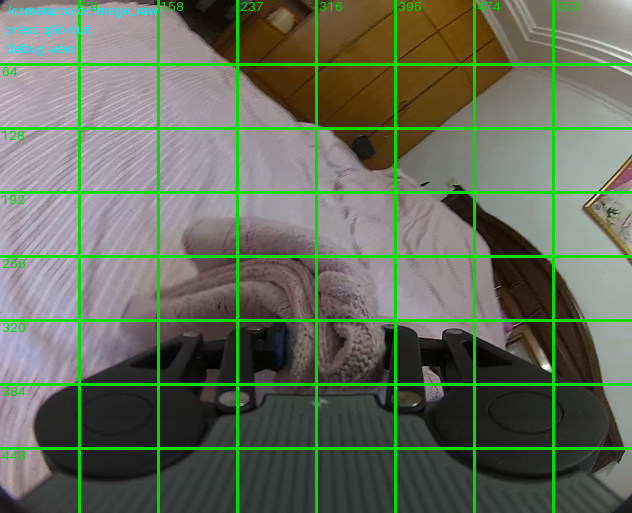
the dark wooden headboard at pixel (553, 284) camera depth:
123.6 centimeters.
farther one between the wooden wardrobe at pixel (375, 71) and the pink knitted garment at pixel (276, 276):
The wooden wardrobe.
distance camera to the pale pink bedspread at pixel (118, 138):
32.8 centimeters.
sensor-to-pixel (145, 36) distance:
57.0 centimeters.
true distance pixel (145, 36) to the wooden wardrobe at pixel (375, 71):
220.5 centimeters.
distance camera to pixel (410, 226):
132.3 centimeters.
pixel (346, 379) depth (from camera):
10.5 centimeters.
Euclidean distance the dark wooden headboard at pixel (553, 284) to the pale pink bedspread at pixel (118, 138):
185.7 centimeters.
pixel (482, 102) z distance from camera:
239.2 centimeters.
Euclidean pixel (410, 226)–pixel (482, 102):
210.1 centimeters.
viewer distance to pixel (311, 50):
212.0 centimeters.
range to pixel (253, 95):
105.3 centimeters.
